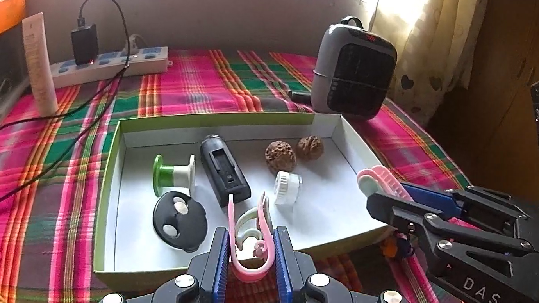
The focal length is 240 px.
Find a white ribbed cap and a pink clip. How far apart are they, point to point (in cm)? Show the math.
White ribbed cap: pixel (288, 183), depth ≈ 18.3 cm
Pink clip: pixel (264, 246), depth ≈ 11.2 cm
Difference in the image plane ≈ 3.5 cm
Depth difference = 18.3 - 11.2 = 7.1 cm
Total distance = √(difference in the image plane² + depth difference²) = √(3.5² + 7.1²) = 7.9 cm
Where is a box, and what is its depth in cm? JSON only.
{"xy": [329, 220], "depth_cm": 19.7}
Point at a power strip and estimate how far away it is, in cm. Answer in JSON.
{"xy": [151, 59], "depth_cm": 33.3}
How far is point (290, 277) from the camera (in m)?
0.080
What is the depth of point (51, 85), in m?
0.225
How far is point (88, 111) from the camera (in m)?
0.258
